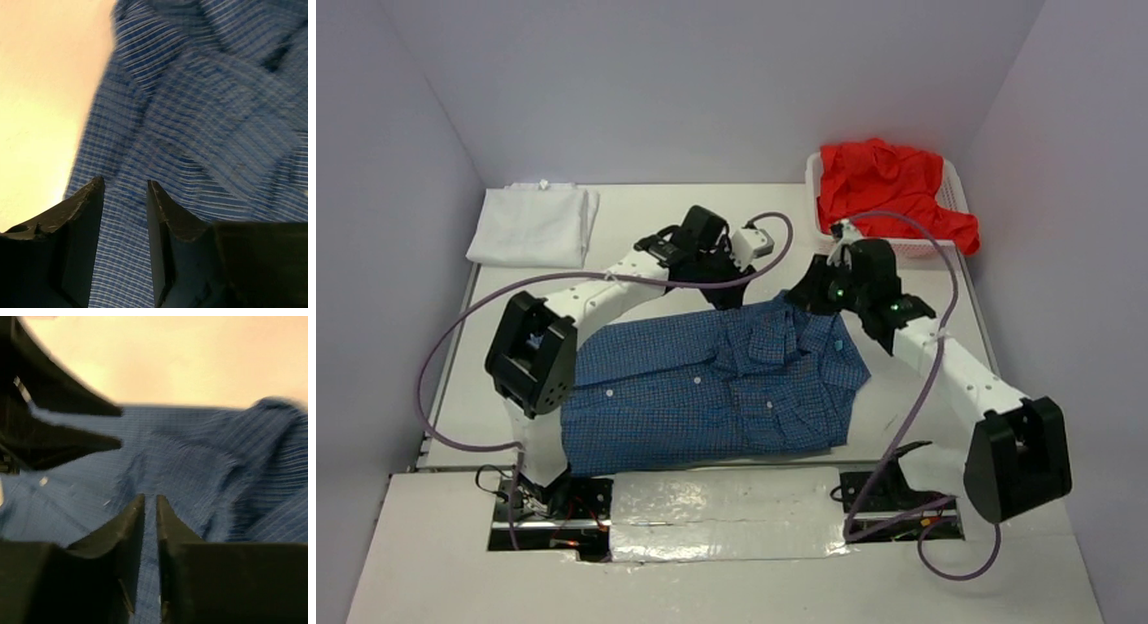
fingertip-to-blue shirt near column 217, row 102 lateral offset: right by 0.078 m
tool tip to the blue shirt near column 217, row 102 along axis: 0.094 m
